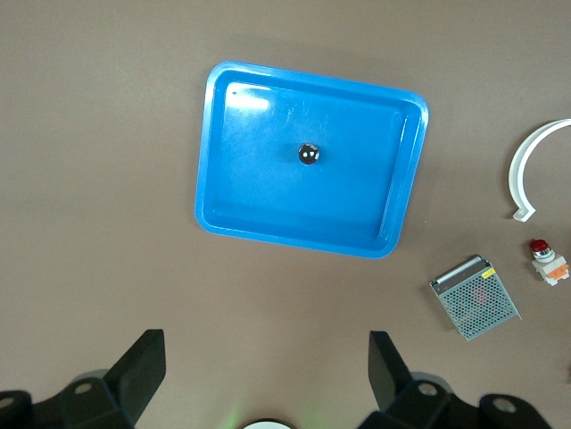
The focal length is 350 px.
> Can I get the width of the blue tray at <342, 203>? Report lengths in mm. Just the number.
333
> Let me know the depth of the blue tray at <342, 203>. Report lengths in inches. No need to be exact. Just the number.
23
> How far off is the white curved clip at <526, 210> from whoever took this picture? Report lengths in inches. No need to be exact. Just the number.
22
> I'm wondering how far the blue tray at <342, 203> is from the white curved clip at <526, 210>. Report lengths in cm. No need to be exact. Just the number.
30
